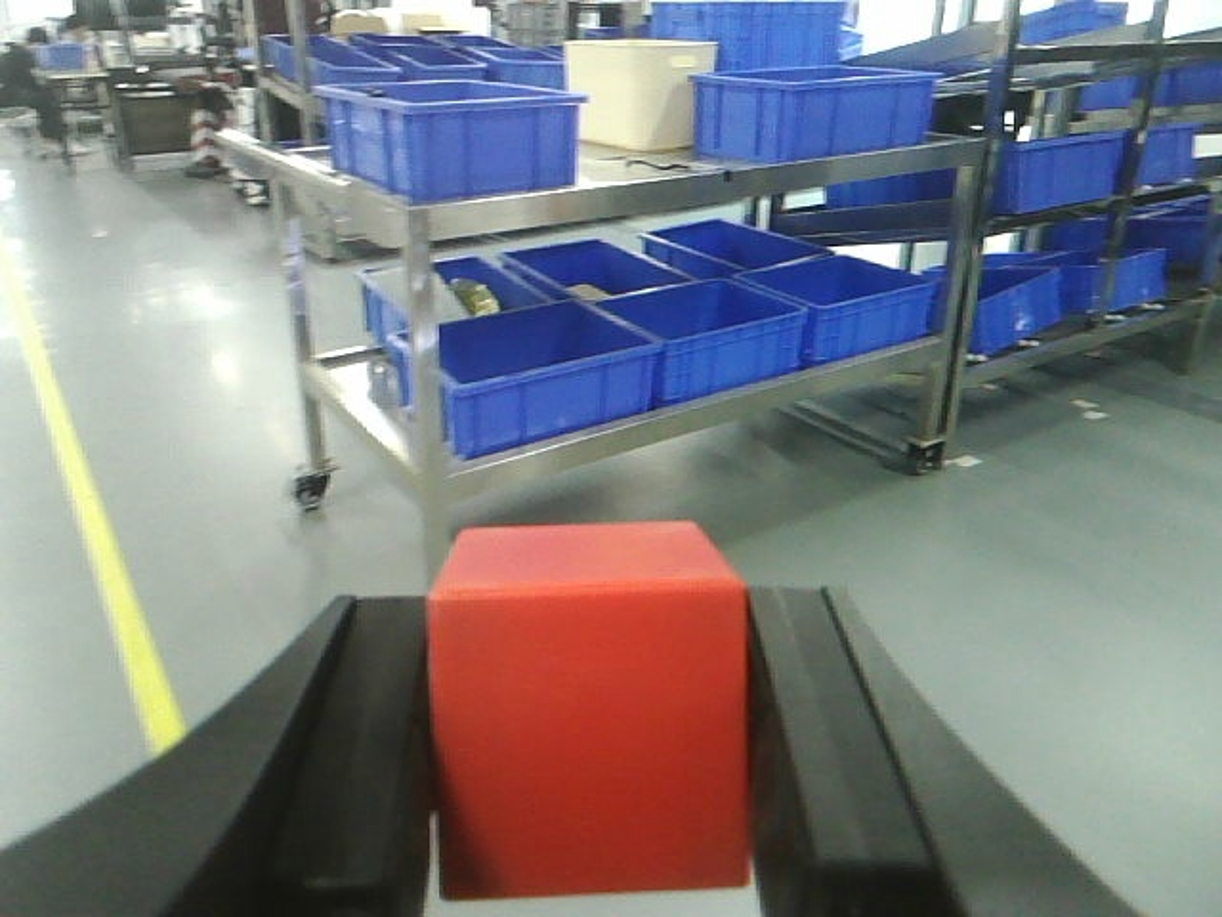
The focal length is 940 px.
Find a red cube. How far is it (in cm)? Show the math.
Location: (587, 644)
Opposite edges: (433, 715), (744, 702)
Size in the image = √((744 − 433)² + (715 − 702)²) = 311 px
Actual size ≈ 3.3 cm
Depth = focal length × actual size / size in the image = 940 × 3.3 / 311 = 10.0 cm
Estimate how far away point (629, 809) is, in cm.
10.3
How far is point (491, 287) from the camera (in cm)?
236.3
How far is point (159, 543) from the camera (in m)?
2.20
